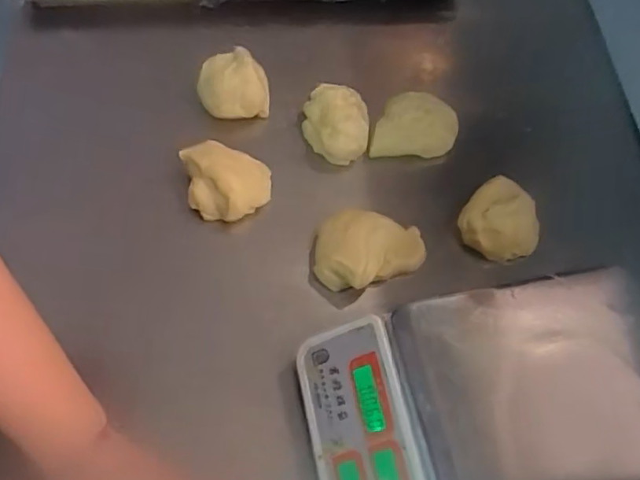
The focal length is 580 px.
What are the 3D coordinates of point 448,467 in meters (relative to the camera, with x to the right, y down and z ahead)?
(0.104, 0.183, 0.466)

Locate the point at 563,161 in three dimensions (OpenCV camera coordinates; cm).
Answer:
(45.1, -14.5, 107.1)

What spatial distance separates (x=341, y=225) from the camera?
62.3 cm

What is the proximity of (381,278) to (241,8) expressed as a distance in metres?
0.478

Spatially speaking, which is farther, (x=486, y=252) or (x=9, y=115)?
(x=9, y=115)

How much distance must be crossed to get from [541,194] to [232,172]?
0.699 m

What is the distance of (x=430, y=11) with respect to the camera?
879 millimetres

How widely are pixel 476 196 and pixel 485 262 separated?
0.254 ft

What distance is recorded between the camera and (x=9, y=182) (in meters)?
1.036

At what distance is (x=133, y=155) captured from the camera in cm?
103.1

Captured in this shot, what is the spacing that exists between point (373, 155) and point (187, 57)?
1.175 ft

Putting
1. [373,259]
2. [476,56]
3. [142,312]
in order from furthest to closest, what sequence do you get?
1. [476,56]
2. [142,312]
3. [373,259]

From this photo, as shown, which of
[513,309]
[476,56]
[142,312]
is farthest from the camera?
[476,56]

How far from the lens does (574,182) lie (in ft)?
3.567

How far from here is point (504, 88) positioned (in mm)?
999

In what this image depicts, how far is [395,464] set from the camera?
1.577ft

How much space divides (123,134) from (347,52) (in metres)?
0.414

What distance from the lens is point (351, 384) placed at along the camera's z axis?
1.714 ft

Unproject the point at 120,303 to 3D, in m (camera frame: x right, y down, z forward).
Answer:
(-0.235, 0.075, 0.682)

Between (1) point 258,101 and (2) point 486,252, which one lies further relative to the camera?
(1) point 258,101

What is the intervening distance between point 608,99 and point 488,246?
0.527m

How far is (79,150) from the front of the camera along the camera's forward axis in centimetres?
101.9

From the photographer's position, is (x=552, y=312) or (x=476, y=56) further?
(x=476, y=56)
